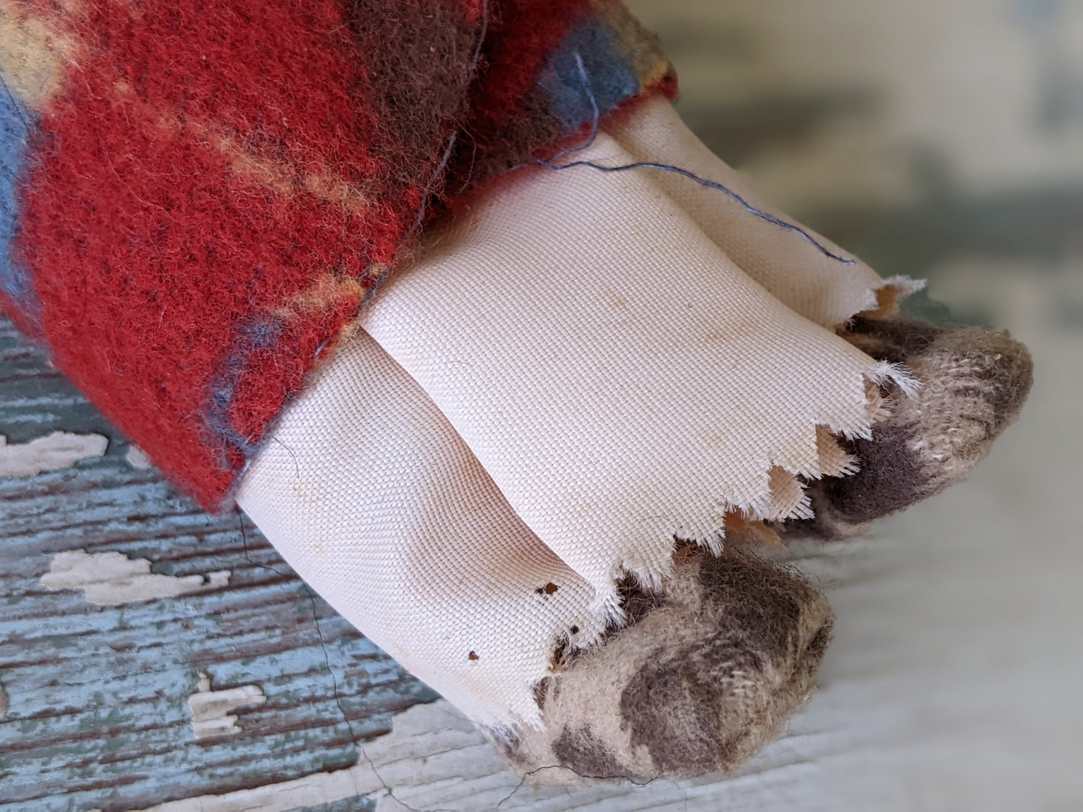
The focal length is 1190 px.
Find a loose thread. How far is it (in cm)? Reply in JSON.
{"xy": [671, 169], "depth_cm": 10.6}
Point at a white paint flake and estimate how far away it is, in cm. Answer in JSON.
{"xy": [121, 578], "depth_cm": 11.8}
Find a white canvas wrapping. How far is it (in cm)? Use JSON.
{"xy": [552, 419], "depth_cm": 9.5}
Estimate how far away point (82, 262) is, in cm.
9.9
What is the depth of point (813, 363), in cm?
9.6
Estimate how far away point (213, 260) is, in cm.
9.5
